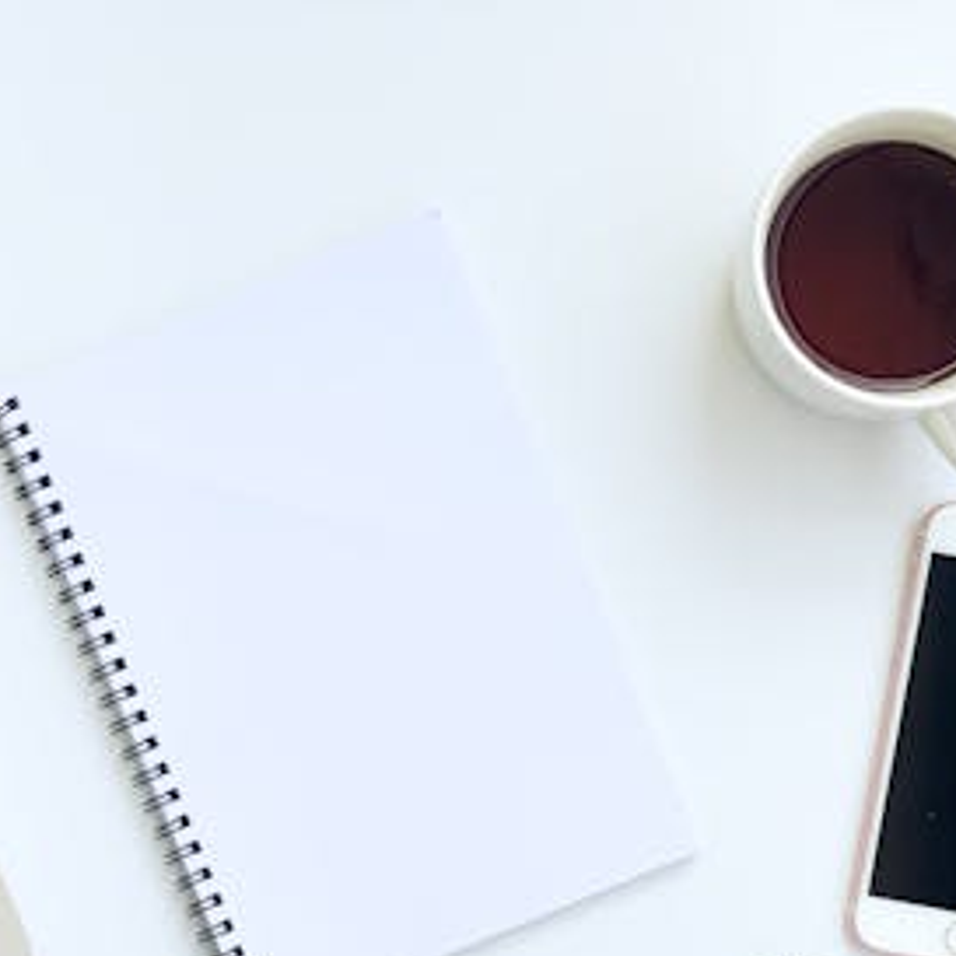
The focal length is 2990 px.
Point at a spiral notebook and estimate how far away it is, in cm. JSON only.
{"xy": [341, 625], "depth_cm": 91.2}
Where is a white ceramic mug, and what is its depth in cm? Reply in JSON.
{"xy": [940, 393], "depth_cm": 86.1}
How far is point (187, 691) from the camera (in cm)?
91.0
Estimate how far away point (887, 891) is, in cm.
92.0
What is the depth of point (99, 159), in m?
0.908
